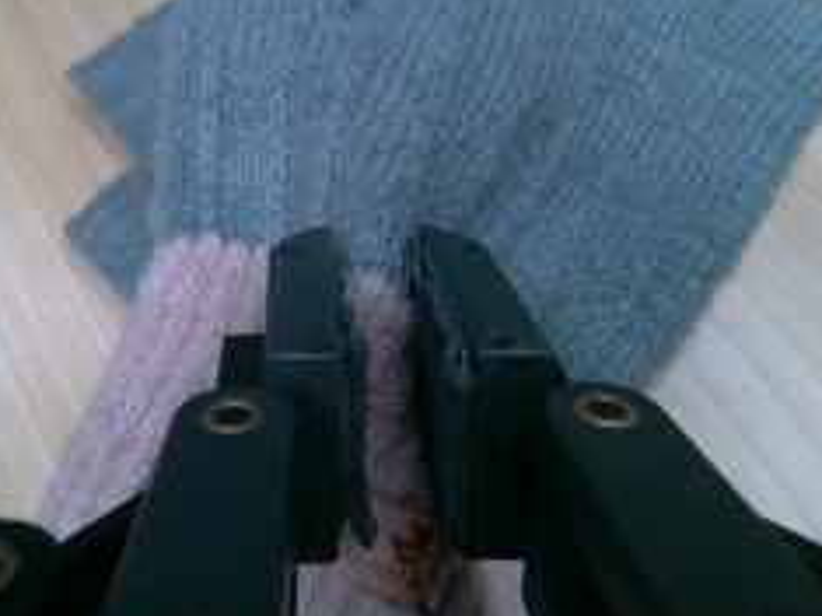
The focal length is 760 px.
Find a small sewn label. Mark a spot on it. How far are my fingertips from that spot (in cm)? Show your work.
Where the fingertips would meet: pixel (366, 282), depth ≈ 11.2 cm
Small sewn label: pixel (404, 568), depth ≈ 9.3 cm
Ahead = object depth - fingertip depth = 9.3 - 11.2 = -1.9 cm
Right of the fingertips ≈ 0.3 cm
Down from the fingertips ≈ 3.4 cm
Total distance = √(ahead² + right² + down²) = √((-1.9)² + 0.3² + 3.4²) = 3.9 cm
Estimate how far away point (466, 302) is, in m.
0.08
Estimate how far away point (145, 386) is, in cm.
10.9
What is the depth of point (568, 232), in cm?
13.2
